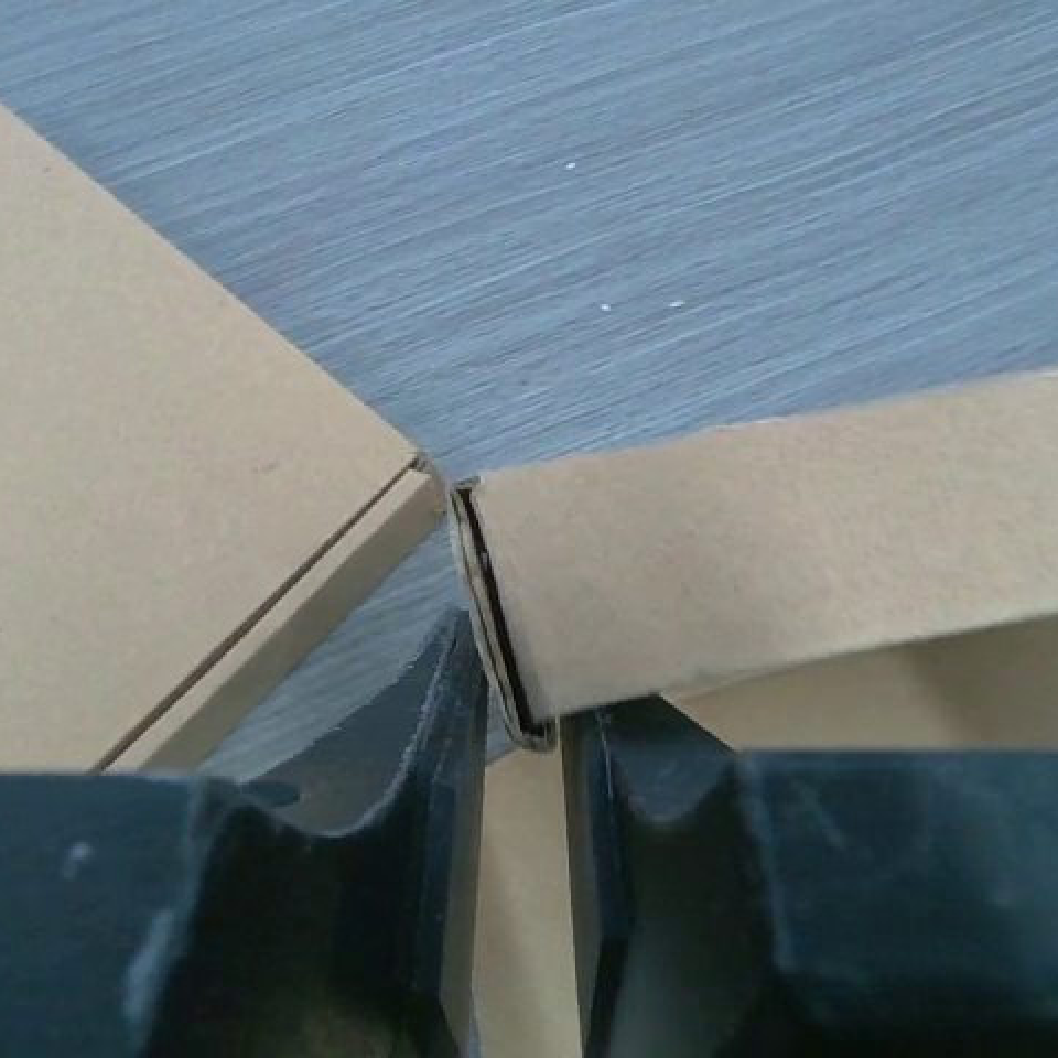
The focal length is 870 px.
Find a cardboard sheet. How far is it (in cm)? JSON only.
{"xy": [719, 556], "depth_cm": 9.2}
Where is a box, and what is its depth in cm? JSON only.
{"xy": [115, 505], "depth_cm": 20.7}
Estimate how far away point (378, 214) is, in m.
0.279
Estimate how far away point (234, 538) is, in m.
0.203
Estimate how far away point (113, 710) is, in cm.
18.9
